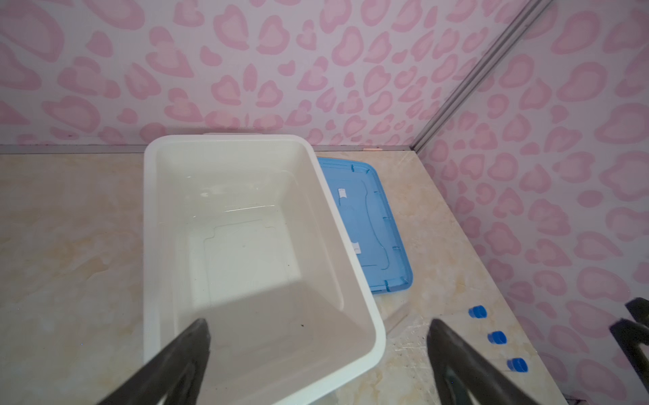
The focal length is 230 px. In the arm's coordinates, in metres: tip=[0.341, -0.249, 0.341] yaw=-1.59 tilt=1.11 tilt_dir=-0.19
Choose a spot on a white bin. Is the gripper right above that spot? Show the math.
White bin: at (379, 336)
Going straight down, the gripper lands at: (245, 364)
Gap right in the picture ≈ 0.135 m
Gap up in the picture ≈ 0.020 m
Picture right, in the arm's axes = (cos(yaw), sin(yaw)) = (cos(-1.59), sin(-1.59)) = (-0.019, -1.000)
Picture up, in the arm's axes = (-sin(yaw), cos(yaw)) = (1.000, -0.019)
Move = gap right × picture right + gap up × picture up = 0.135 × (-0.019, -1.000) + 0.020 × (1.000, -0.019) = (0.017, -0.135) m
New position = tip + move = (0.341, -0.249) + (0.017, -0.135) = (0.358, -0.384) m
Distance to move = √(0.017² + (-0.135)²) = 0.136 m
Lined up (within 0.02 m)? 0.136 ≥ 0.02, so no
